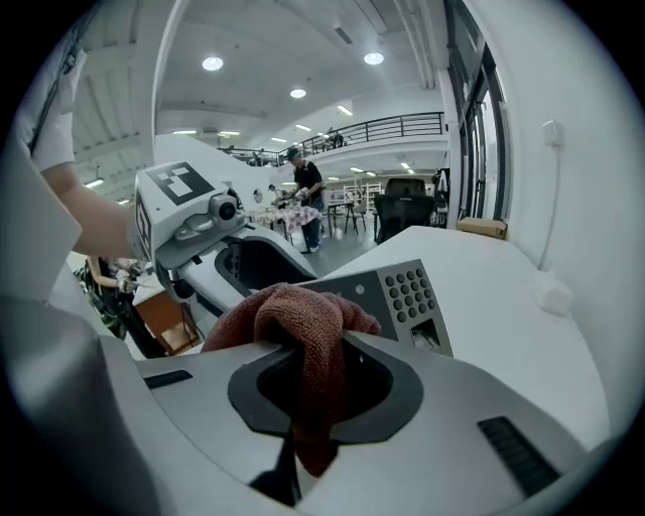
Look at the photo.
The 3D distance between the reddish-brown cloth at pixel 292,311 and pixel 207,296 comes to 0.068 m.
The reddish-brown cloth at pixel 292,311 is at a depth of 0.084 m.
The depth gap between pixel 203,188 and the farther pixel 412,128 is 2.955 m.
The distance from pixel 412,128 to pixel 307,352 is 5.160 m.
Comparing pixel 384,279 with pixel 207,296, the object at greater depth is pixel 384,279.
